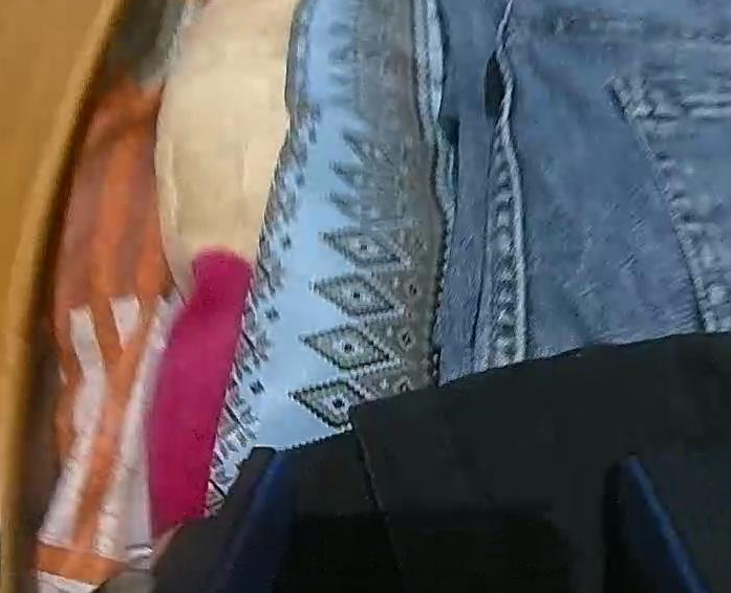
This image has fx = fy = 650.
Is point 50,66 set back farther from the camera than point 190,410?
[1] No
[2] Yes
[2]
Is point 35,464 set back farther from the camera than point 379,203?
[1] No
[2] Yes
[2]
Is point 522,69 set back farther from the camera than point 708,351?
[1] No
[2] Yes
[2]
What distance is point 151,191 from the camera at?
[1] 29 centimetres
[2] 16 centimetres
[1]
